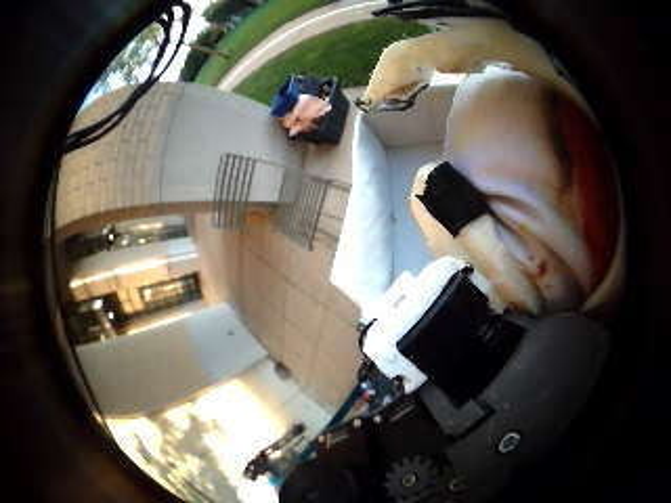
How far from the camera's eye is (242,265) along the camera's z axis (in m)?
2.525

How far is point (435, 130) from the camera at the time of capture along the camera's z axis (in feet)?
0.707

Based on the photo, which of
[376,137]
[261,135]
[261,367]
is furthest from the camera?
[261,367]

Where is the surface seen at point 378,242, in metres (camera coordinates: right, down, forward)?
(0.077, -0.010, 0.273)

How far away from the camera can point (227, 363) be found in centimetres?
225.1

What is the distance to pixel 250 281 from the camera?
244.1 centimetres

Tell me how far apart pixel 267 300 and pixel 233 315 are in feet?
6.470

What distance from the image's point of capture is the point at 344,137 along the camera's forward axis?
111.6 cm

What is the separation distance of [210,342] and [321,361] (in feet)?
8.656

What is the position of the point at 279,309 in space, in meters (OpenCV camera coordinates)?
(-0.758, 0.856, 2.057)

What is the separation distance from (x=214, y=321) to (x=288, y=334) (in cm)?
240.8

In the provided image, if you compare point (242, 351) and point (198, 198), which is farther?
point (242, 351)

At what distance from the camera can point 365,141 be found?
22.4 centimetres

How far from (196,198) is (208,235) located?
3.811 metres

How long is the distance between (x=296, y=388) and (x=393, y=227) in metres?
3.325

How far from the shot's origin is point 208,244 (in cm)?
370.4

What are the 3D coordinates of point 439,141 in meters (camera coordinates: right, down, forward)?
(0.213, -0.217, 0.246)

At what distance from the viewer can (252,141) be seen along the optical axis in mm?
952

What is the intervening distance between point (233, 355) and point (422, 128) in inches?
154.23

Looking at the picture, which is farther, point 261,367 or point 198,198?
point 261,367

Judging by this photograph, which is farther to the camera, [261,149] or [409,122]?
[261,149]

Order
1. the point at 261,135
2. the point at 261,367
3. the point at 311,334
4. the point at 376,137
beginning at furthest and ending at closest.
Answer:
the point at 261,367, the point at 311,334, the point at 261,135, the point at 376,137

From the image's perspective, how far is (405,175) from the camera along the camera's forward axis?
0.996 ft
